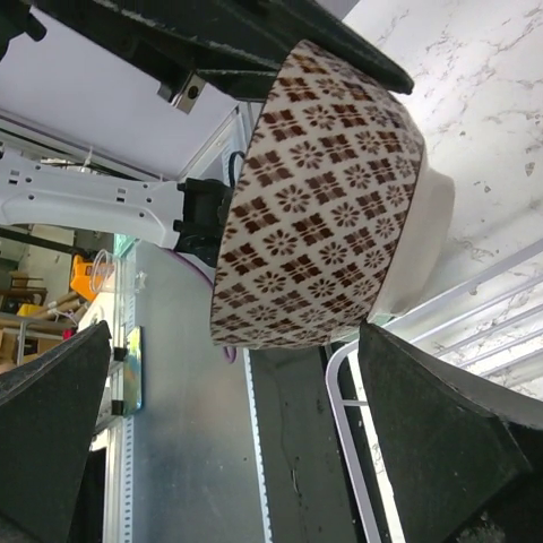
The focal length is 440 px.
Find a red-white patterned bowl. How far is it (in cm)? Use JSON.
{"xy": [335, 157], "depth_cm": 12.0}
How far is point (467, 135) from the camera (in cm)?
39.6
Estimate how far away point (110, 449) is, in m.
0.861
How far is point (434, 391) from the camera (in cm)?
9.1
